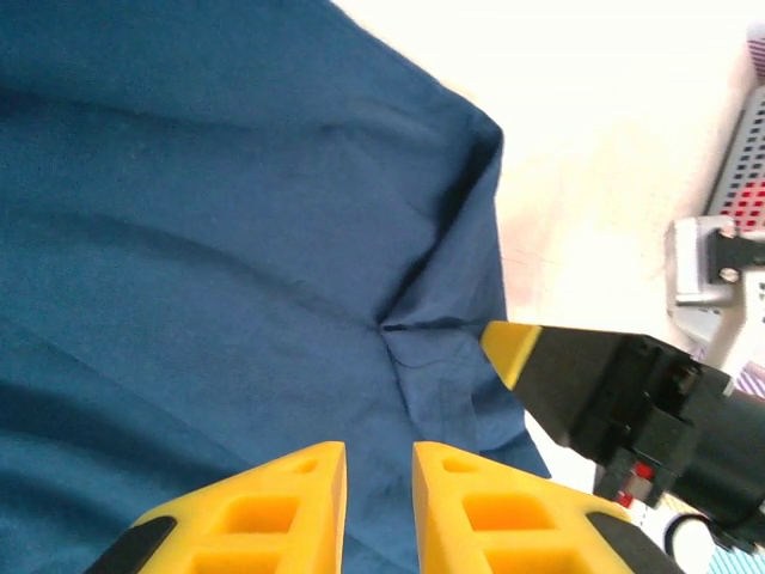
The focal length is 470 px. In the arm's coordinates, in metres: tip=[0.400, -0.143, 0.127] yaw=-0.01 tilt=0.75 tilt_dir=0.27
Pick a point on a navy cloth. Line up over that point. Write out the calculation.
Navy cloth: pixel (251, 274)
Going straight down, the gripper lands at: (182, 330)
Gap right in the image ≈ 0.029 m
Gap up in the image ≈ 0.016 m
Image right, in the arm's axes = (cos(yaw), sin(yaw)) = (cos(-0.01), sin(-0.01)) = (1.000, -0.010)
Image up, in the arm's axes = (-sin(yaw), cos(yaw)) = (0.010, 1.000)
Move = gap right × image right + gap up × image up = 0.029 × (1.000, -0.010) + 0.016 × (0.010, 1.000) = (0.029, 0.016) m
Goal = tip + move = (0.400, -0.143) + (0.029, 0.016) = (0.429, -0.127) m
Distance to move = √(0.029² + 0.016²) = 0.033 m
Lined up to begin with (within 0.02 m)? 0.033 ≥ 0.02, so no
